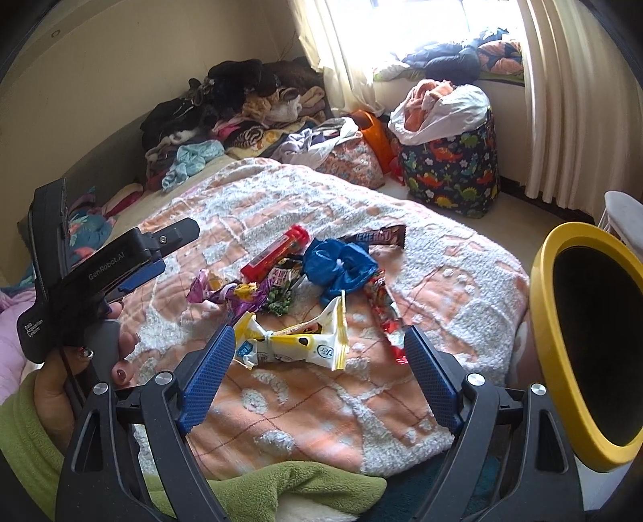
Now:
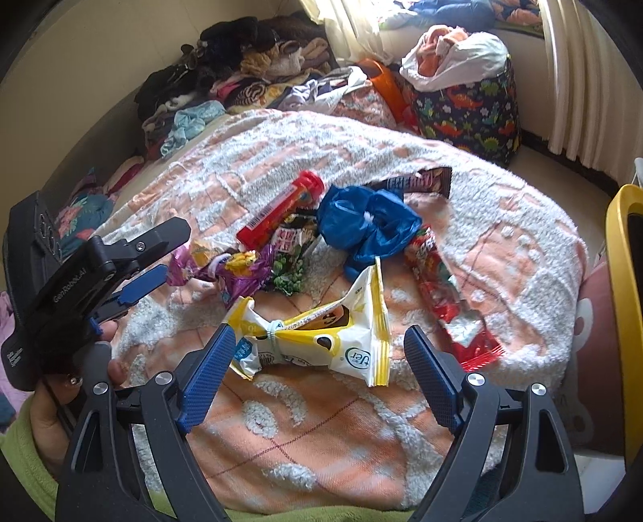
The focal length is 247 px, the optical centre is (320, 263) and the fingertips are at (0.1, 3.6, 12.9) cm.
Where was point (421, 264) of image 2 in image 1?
[374, 296]
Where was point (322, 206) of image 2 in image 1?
[307, 253]
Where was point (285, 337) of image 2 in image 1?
[276, 340]
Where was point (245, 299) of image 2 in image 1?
[250, 313]
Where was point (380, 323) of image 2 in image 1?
[342, 333]
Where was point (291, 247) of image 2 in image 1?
[282, 282]
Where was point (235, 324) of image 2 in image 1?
[241, 331]
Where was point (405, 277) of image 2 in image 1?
[363, 305]
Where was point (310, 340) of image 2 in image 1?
[294, 340]
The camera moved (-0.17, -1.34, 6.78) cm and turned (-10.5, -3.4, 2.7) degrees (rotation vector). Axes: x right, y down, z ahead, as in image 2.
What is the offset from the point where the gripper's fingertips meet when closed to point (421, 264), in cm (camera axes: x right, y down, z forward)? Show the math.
Match in image 1: (374, 296)
Lens distortion: too large to triangulate
Depth by eye ~ 14.3 cm
Right of the camera ~ 6.2 cm
Down from the camera ~ 0.1 cm
Offset = (right, down, depth) - fingertips = (6.2, 0.1, 14.3) - (0.1, 3.6, 12.9) = (6.1, -3.5, 1.4) cm
Would closing now pinch that exact spot? no
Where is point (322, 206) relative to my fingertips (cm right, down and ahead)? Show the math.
Match in image 1: (307, 253)
Lens distortion: small
Corrected for the turn = (307, 253) rotated by (10.5, 3.4, -2.7) degrees = (320, 207)
Shift in x = 320 - 322 = -2 px, too small to triangulate
Depth by eye ~ 17.6 cm
Right of the camera = (x - centre x) * depth / focal length = (322 - 320) * 17.6 / 247 = 0.1 cm
Down from the camera = (y - centre y) * depth / focal length = (206 - 263) * 17.6 / 247 = -4.1 cm
Offset = (right, down, depth) - fingertips = (0.1, -4.1, 17.6) - (0.1, 3.6, 12.9) = (0.0, -7.7, 4.7) cm
Would closing now pinch that exact spot? no
